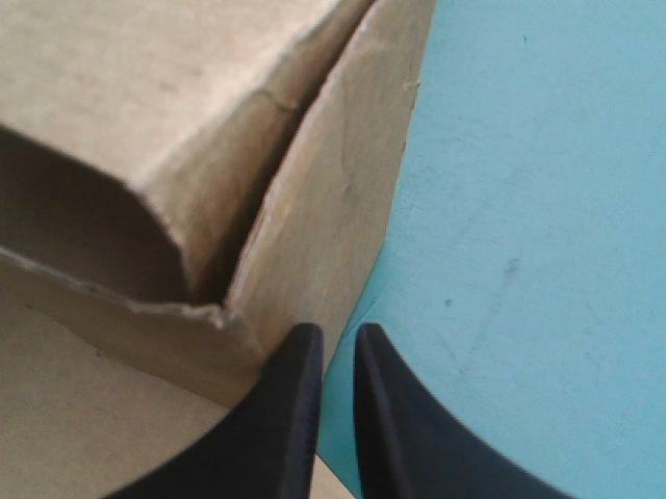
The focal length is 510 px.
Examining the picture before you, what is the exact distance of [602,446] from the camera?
0.761ft

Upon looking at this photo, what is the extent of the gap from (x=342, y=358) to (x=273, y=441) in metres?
0.18

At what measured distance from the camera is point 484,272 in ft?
0.86

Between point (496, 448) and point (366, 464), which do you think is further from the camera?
point (496, 448)

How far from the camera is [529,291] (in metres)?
0.26

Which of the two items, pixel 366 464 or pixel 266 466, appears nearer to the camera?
pixel 266 466

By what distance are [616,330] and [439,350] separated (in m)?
0.09

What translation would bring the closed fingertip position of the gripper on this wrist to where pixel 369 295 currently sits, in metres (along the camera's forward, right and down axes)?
(0.137, 0.018, 0.003)

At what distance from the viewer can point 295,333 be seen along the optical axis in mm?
110

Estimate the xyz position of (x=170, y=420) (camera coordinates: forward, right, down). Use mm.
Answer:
(241, -75, 91)

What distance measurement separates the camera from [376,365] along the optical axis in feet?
0.32

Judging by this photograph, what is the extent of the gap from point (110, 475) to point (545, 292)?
0.725 ft

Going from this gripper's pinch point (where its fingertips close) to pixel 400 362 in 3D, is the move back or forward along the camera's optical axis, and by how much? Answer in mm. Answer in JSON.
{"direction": "back", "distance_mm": 23}

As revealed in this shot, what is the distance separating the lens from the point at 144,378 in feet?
0.81

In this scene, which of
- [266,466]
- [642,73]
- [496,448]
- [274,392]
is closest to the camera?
[266,466]

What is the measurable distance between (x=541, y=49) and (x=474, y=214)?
0.12 meters

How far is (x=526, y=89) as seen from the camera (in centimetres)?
29.8

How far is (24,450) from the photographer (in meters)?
0.24

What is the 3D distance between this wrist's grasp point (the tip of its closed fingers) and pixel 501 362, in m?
0.15

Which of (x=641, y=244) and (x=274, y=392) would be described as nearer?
(x=274, y=392)

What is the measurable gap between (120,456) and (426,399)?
0.20 meters

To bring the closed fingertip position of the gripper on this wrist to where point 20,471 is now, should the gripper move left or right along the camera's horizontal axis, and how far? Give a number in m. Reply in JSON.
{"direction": "left", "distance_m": 0.142}

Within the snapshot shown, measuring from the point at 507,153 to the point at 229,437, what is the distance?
0.25 metres

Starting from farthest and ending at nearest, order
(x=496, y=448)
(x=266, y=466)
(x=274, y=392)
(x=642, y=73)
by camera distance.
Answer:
(x=642, y=73) → (x=496, y=448) → (x=274, y=392) → (x=266, y=466)

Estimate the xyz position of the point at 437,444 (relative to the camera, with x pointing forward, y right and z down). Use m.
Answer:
(0.073, 0.015, 0.031)

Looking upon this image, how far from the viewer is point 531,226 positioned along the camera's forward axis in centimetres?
26.9

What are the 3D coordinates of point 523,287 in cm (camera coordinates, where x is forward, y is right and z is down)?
(25.7, 9.6, 3.1)
